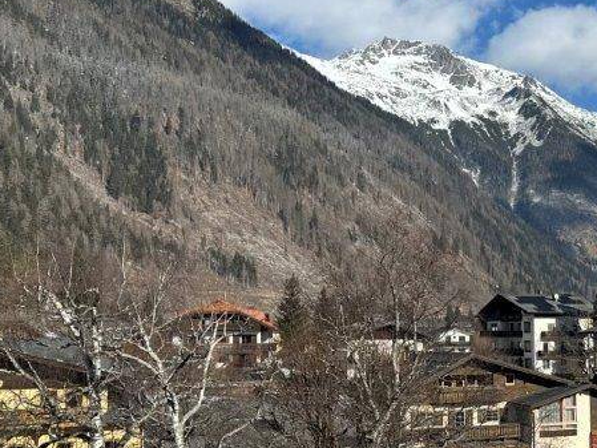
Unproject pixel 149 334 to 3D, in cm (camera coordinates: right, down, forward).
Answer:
(-398, 307, 2430)

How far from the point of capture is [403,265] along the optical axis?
1368 inches

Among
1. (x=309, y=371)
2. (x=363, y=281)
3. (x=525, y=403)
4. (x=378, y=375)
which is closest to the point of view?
(x=378, y=375)

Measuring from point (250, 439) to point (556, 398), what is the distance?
1774 cm

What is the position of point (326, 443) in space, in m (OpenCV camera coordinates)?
(0.56, 4.32, 16.70)

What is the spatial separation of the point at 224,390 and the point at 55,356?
889 centimetres

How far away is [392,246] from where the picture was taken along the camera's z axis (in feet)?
115

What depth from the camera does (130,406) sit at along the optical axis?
27652 mm

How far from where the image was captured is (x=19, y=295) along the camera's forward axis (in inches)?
2200

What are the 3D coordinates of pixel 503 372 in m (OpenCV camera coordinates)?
(11.77, 8.61, 47.88)

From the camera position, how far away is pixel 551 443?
4549 cm

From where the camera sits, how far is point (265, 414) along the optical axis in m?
27.8

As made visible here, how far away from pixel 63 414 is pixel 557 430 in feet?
105

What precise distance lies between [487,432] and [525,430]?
392 cm

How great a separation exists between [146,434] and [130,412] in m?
10.2

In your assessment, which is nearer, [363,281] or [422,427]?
[422,427]

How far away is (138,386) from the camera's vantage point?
1074 inches

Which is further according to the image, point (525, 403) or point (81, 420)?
point (525, 403)

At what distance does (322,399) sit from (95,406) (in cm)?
583

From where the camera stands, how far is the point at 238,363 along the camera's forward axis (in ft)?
250

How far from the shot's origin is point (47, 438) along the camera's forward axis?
133 ft

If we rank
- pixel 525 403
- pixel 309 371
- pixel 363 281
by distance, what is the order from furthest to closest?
pixel 363 281, pixel 525 403, pixel 309 371
